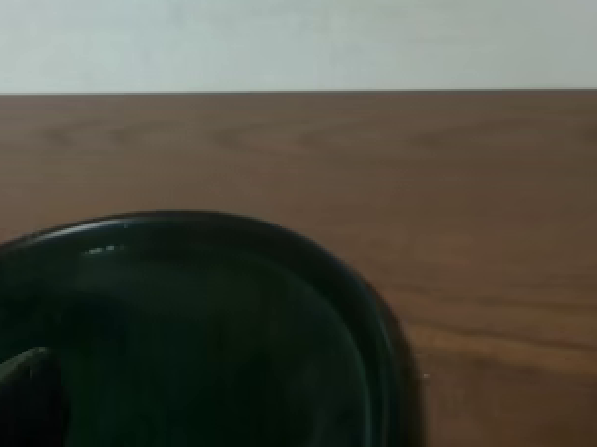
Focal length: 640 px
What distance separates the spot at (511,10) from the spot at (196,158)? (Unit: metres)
0.303 metres
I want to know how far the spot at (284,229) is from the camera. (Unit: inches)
16.7 inches
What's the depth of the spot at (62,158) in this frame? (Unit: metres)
0.616 metres
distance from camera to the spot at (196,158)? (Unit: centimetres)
56.4 centimetres
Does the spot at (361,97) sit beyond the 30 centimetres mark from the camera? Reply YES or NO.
YES
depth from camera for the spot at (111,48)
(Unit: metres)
0.714 metres
